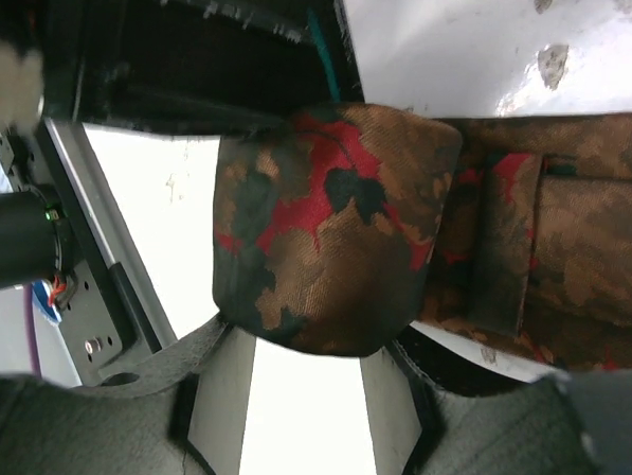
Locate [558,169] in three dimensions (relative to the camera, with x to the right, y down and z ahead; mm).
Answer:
(60, -17, 102)

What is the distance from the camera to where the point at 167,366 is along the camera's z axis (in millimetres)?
82

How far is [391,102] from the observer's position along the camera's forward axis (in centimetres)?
13.3

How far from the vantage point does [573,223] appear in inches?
3.84

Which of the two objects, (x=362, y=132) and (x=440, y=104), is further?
(x=440, y=104)

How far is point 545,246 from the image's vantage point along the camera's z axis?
0.101 m

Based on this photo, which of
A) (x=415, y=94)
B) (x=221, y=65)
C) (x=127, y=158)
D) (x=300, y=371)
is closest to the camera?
(x=221, y=65)

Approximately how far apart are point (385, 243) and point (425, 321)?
5.0cm

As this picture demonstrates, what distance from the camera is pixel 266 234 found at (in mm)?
96

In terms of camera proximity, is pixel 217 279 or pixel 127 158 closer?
pixel 217 279

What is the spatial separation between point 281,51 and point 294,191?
0.030 m

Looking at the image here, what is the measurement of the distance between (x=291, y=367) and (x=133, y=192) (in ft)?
0.446

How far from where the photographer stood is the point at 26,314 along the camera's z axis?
0.344 metres

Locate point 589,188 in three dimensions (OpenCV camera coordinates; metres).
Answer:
(0.063, -0.011, 0.096)

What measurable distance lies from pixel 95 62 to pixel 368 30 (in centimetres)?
9.6

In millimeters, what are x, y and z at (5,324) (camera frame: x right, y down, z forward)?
(-325, 91, 424)

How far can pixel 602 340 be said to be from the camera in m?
0.100

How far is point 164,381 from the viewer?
73mm

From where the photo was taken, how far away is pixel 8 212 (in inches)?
9.87

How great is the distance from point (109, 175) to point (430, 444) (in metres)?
0.245

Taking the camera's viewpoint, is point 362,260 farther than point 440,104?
No

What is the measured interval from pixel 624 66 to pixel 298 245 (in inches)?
3.43

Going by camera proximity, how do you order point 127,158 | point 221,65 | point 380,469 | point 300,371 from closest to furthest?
1. point 221,65
2. point 380,469
3. point 300,371
4. point 127,158
